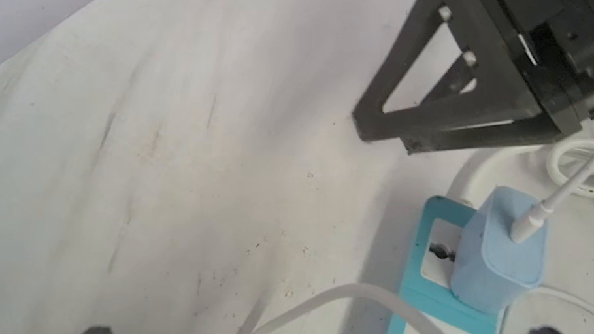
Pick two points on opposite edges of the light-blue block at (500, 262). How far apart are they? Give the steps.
Real size ≈ 6.0 cm
Edge pixels: (487, 312), (519, 191)
Apparent size = √((519 - 487)² + (312 - 191)²) = 125 px
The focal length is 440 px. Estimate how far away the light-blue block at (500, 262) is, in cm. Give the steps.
Distance from the camera = focal length · real size / apparent size = 440 · 6.0 / 125 = 21.1 cm
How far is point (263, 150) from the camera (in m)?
0.318
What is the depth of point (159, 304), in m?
0.250
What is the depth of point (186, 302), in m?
0.252
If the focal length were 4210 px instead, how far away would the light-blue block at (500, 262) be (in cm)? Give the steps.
Distance from the camera = focal length · real size / apparent size = 4210 · 6.0 / 125 = 202.1 cm
